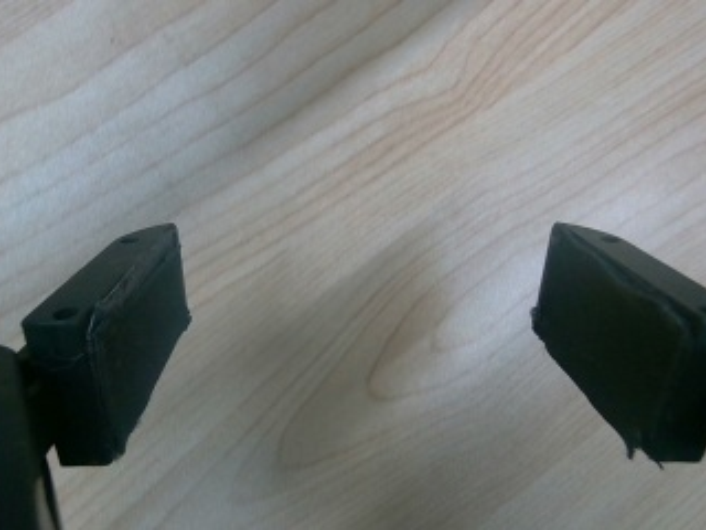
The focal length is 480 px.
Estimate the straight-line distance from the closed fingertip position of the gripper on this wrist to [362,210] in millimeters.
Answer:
25

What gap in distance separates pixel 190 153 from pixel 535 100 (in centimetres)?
9.7

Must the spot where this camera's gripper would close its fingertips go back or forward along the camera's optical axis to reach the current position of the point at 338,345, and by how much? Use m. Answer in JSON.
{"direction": "forward", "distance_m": 0.021}

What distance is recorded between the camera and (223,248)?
12.5 centimetres

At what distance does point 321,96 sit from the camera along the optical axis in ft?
0.426

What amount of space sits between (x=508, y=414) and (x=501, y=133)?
78 millimetres

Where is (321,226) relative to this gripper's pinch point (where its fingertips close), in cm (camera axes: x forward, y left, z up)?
(2.1, 0.8, 0.6)

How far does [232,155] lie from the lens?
12.6 centimetres

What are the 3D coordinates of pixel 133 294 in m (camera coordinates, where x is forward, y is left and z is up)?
(0.079, 0.037, -0.005)

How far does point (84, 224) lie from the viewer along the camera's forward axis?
0.121m

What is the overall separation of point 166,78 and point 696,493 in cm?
18.7

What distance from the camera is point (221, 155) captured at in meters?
0.126

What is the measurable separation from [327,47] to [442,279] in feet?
0.232

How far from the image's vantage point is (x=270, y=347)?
0.126 m

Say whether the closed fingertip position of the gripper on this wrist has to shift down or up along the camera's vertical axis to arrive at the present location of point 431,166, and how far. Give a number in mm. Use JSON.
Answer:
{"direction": "up", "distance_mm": 22}

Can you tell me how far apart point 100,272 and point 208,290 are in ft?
0.145

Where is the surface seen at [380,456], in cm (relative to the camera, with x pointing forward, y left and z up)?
(12.9, -0.7, -5.1)

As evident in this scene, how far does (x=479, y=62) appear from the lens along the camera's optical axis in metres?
0.136

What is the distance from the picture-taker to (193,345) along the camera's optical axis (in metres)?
0.123

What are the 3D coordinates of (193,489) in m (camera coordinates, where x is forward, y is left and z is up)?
(0.122, 0.042, -0.058)

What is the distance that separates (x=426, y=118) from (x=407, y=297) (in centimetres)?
5.0

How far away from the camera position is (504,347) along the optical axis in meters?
0.134
